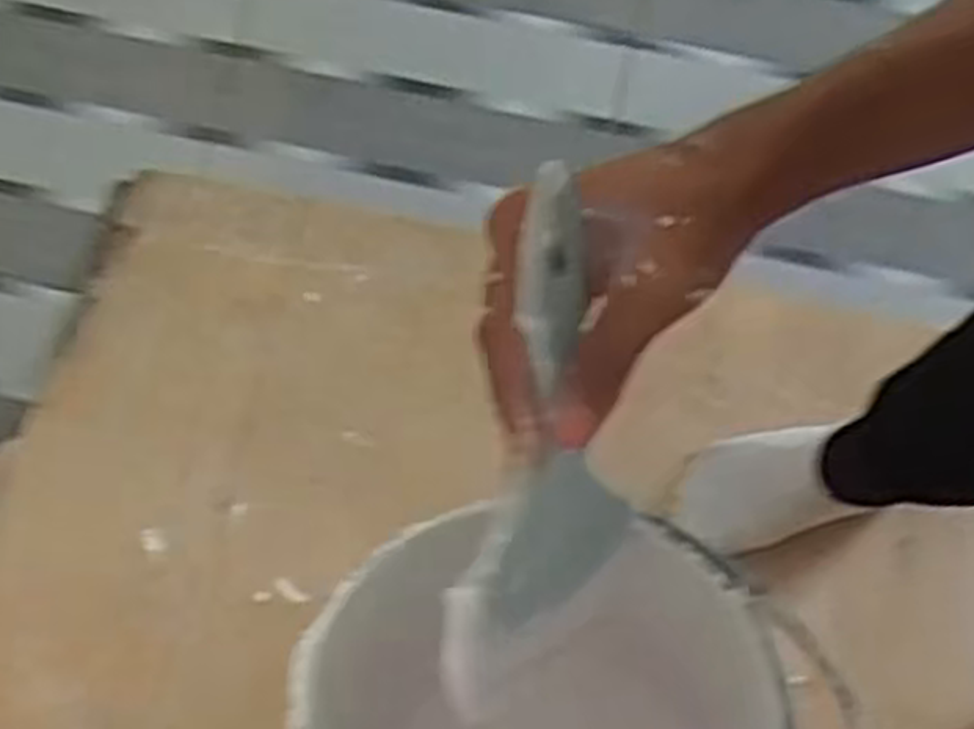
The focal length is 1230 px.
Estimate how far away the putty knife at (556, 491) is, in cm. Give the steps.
Edge pixels: (573, 177), (463, 720)
Actual span across the line of sight: about 19.5 cm
Span in the image = sqrt((573 - 463)^2 + (720 - 177)^2) = 554 px
Distance = focal length * actual span / span in the image = 1230 * 19.5 / 554 = 43.3 cm
